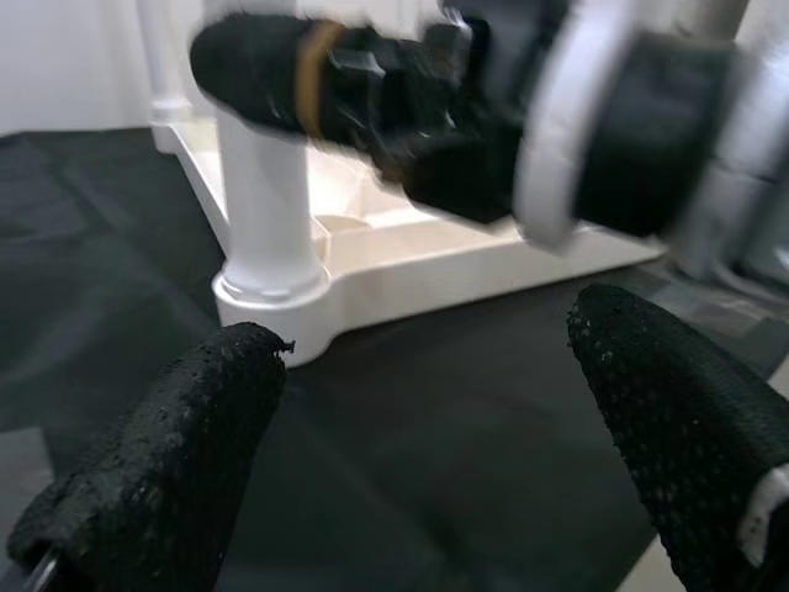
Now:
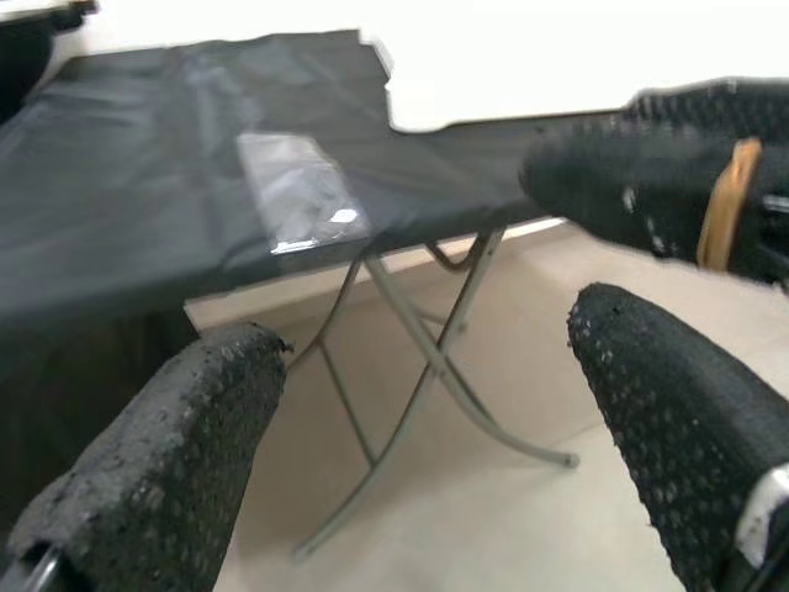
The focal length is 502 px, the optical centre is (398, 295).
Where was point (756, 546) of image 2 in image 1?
on the gripper
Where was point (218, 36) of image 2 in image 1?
out of view
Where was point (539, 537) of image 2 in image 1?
out of view
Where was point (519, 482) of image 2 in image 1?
out of view
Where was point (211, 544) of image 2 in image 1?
on the gripper
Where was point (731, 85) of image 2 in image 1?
moved
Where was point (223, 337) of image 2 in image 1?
on the gripper
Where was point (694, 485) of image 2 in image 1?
on the gripper
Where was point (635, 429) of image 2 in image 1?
on the gripper
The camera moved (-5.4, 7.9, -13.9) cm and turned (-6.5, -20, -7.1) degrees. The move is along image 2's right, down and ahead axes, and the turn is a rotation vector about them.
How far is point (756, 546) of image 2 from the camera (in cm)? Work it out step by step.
In image 1: it moves with the camera, so can't triangulate
Estimated depth ≈ 5.9 cm
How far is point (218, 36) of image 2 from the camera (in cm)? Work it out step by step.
In image 1: out of view, so can't triangulate
Estimated depth ≈ 76.5 cm
